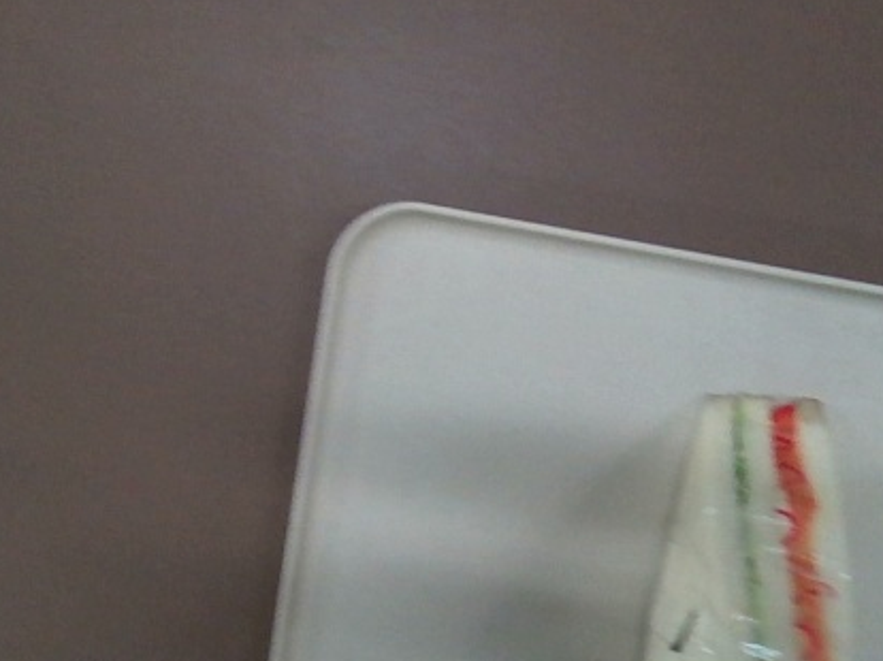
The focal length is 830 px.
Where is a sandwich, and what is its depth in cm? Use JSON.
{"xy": [771, 574], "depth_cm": 32.5}
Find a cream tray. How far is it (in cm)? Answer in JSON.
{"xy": [472, 446], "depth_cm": 36.4}
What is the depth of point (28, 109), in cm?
35.7
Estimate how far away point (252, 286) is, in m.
0.36
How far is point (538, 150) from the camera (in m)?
0.34
